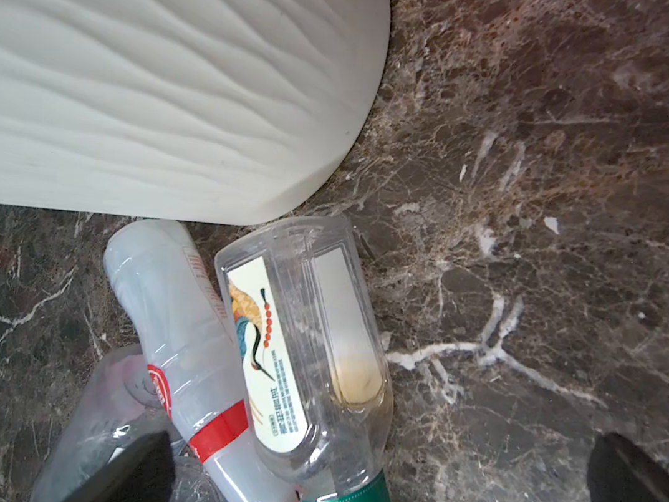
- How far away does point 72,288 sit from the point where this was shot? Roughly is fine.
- 18 inches.
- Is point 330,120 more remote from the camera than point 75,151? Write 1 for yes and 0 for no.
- 1
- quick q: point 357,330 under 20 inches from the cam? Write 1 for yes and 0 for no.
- 1
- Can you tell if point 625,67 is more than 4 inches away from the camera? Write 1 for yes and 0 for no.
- 1
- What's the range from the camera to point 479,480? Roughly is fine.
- 8 inches.
